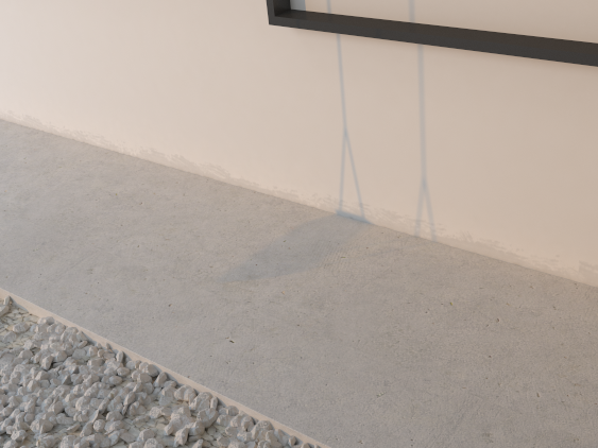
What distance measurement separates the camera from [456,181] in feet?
10.7

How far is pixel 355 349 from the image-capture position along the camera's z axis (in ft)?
9.46

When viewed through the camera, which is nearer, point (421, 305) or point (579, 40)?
point (579, 40)

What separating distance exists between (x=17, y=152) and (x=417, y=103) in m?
2.29

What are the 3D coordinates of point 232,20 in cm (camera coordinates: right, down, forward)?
(-26, -76, 362)

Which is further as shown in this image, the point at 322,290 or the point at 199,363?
the point at 322,290

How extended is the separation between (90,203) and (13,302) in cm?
73

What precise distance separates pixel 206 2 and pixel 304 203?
2.81 feet

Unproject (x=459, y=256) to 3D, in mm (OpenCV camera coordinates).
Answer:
(555, 116, 3315)

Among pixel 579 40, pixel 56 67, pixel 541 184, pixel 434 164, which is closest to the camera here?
pixel 579 40

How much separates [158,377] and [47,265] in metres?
0.93

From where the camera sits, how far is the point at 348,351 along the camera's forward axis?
9.44 ft

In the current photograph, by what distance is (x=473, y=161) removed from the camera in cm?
317

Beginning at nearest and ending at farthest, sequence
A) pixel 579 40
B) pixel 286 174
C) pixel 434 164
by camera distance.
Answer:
pixel 579 40
pixel 434 164
pixel 286 174

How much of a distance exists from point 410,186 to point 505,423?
111cm

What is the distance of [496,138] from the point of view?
3.08m

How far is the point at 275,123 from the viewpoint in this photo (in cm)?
370

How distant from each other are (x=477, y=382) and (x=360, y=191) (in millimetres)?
1082

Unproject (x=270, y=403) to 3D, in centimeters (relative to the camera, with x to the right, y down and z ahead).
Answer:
(-8, 52, 268)

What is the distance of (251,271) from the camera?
3370 mm

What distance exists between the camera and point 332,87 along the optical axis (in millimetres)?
3435

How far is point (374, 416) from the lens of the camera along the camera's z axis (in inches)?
102

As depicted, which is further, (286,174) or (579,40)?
(286,174)
